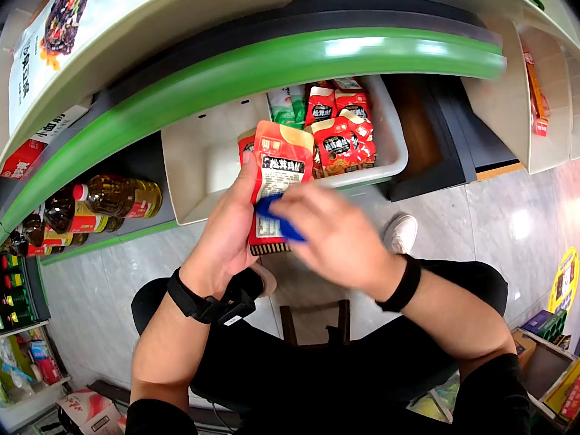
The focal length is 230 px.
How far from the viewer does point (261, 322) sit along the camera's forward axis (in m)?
0.70

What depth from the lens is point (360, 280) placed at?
0.701 ft

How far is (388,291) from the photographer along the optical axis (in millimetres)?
214

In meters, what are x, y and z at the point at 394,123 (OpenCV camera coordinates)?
(0.216, -0.193, 0.416)

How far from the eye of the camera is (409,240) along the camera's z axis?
2.101 feet

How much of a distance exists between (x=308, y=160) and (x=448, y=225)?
2.182 ft

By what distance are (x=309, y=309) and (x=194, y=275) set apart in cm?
57.6

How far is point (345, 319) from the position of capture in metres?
0.60

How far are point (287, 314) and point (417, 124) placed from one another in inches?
24.88

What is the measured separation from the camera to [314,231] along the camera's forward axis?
0.675 feet

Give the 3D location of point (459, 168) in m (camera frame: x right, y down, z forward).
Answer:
(0.284, -0.081, 0.305)

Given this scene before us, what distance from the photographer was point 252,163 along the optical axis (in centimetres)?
22.5

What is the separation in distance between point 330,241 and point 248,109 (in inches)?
15.51

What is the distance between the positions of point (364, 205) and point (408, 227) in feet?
0.51

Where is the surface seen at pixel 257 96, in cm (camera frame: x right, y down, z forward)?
(-7.1, -26.6, 45.6)

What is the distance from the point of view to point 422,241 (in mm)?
679

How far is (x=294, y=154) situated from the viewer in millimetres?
261
